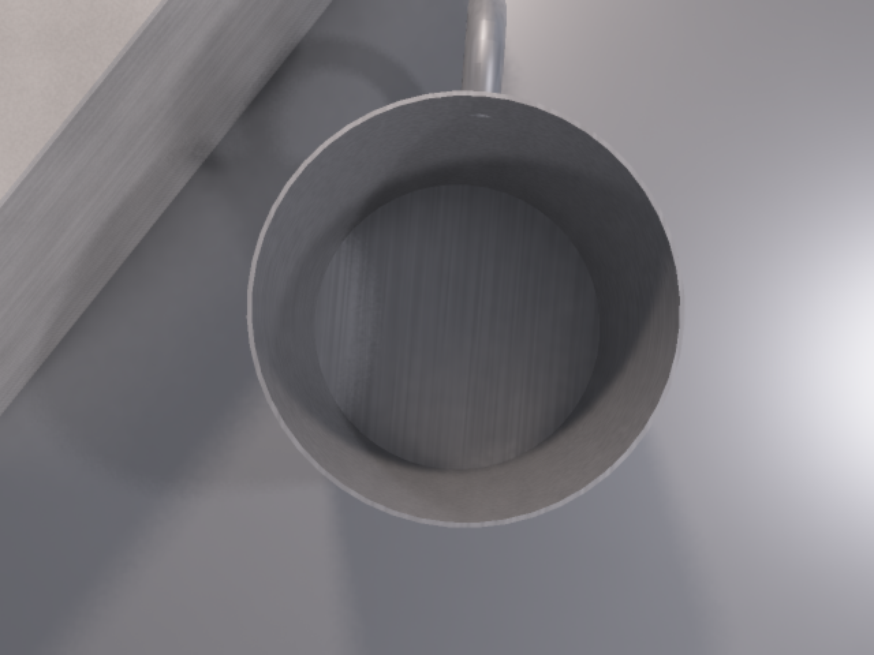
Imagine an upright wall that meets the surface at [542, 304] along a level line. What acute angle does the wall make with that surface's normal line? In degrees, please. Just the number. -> 0
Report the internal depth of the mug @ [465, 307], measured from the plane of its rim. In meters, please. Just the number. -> 0.10
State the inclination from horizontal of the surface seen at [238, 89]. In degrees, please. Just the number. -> 90
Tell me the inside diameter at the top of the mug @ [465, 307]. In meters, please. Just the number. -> 0.10
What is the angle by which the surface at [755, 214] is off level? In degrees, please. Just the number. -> 0
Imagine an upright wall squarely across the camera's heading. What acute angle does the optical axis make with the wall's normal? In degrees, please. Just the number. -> 87
